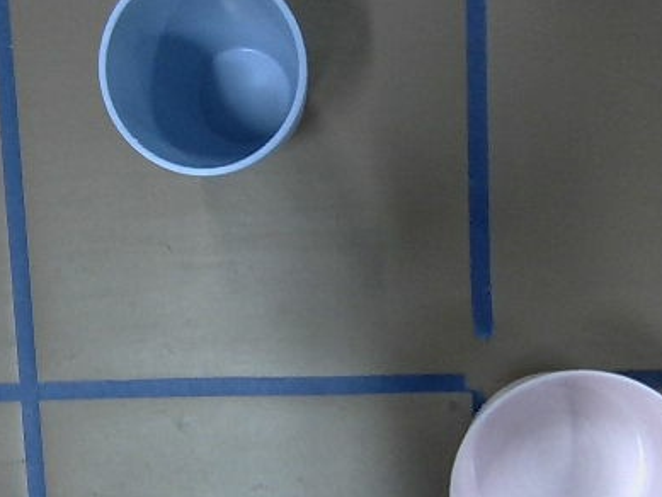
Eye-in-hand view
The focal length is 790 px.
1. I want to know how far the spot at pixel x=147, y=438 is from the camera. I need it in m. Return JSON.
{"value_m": 0.420}
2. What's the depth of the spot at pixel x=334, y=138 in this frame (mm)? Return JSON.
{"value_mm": 401}
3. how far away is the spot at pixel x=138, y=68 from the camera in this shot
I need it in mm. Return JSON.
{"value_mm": 338}
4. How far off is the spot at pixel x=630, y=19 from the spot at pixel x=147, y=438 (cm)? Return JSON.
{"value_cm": 32.6}
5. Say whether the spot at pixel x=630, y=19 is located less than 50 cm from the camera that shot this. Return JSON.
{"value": true}
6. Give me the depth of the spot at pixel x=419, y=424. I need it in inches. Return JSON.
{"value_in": 16.2}
